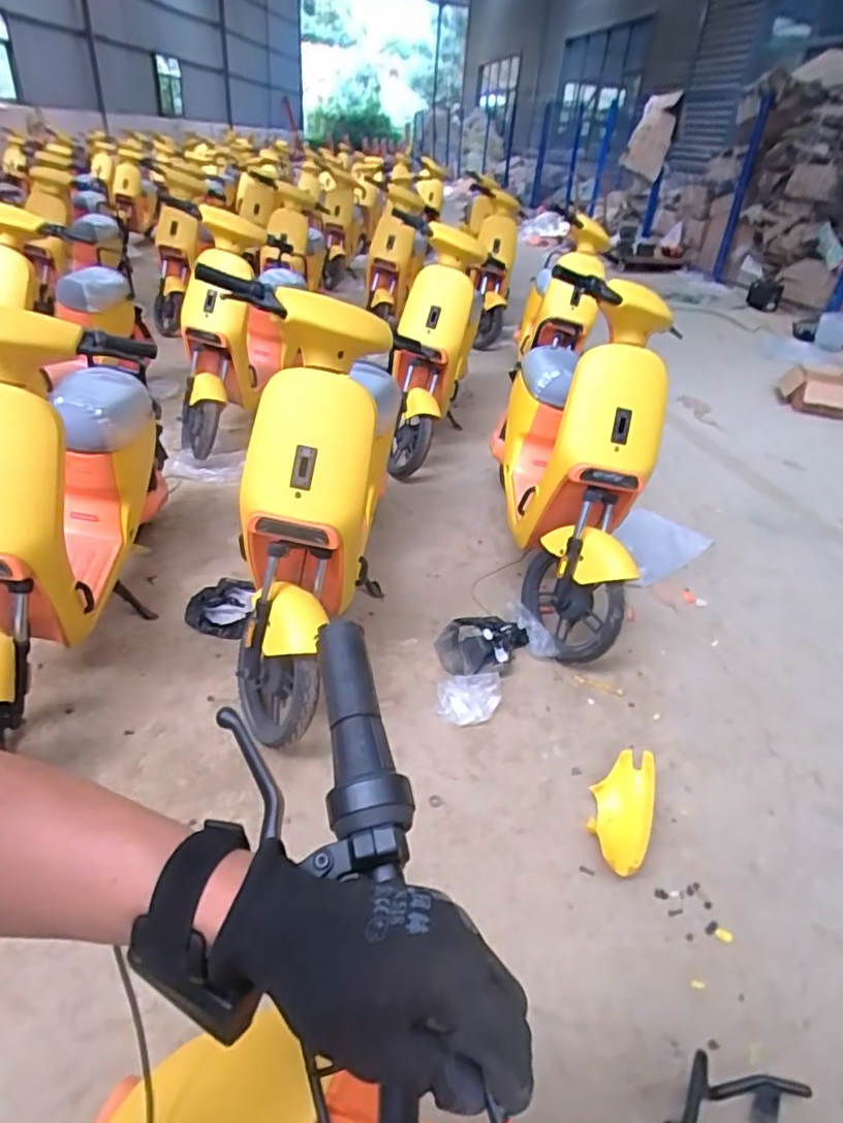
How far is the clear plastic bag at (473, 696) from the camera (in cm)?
182.4
